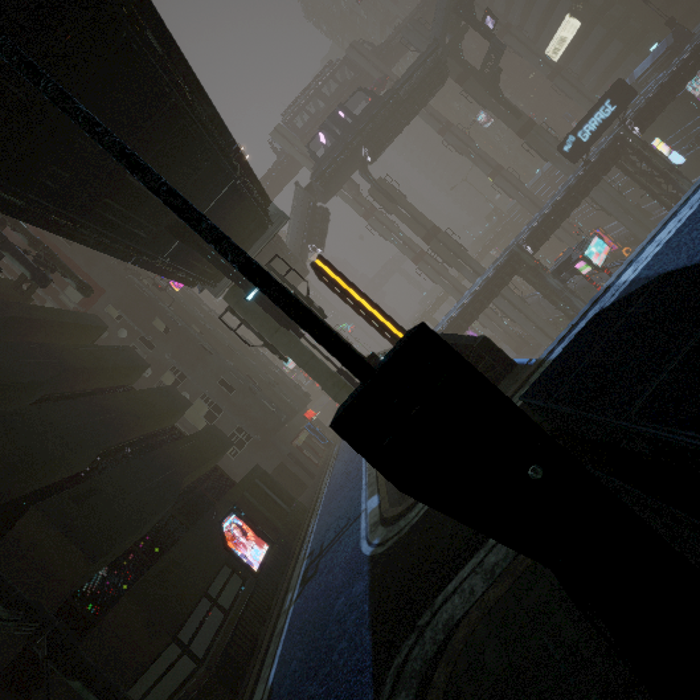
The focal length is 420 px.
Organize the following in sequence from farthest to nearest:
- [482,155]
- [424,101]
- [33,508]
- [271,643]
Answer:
1. [482,155]
2. [424,101]
3. [271,643]
4. [33,508]

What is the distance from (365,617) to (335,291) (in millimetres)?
10051

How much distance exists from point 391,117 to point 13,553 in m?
43.6

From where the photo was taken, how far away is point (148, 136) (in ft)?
35.9

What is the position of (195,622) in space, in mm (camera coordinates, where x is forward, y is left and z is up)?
(11280, 4040, -7122)

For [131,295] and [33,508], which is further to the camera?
[131,295]

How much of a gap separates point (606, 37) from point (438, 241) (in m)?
42.0

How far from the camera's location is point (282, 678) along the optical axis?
8.71 meters

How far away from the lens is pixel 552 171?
2663 inches

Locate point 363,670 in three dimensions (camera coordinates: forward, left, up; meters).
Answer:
(6.42, -0.21, -4.77)

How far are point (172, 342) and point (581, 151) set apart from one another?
34.4 m

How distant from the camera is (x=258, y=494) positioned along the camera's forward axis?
1908cm

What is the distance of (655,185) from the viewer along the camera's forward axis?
3829 cm

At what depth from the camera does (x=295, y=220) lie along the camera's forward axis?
41180 millimetres

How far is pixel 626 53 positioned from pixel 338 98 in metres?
40.2

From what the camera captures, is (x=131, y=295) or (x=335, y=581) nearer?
(x=335, y=581)

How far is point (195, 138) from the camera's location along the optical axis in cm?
1236

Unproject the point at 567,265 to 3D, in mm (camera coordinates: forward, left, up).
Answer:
(29565, -15342, 6017)

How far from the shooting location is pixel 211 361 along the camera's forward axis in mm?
28542

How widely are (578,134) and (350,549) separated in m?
36.5

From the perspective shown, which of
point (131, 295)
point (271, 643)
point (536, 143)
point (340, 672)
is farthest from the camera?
point (536, 143)

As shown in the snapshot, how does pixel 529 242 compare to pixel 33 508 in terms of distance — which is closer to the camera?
pixel 33 508

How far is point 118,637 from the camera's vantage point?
9966 millimetres
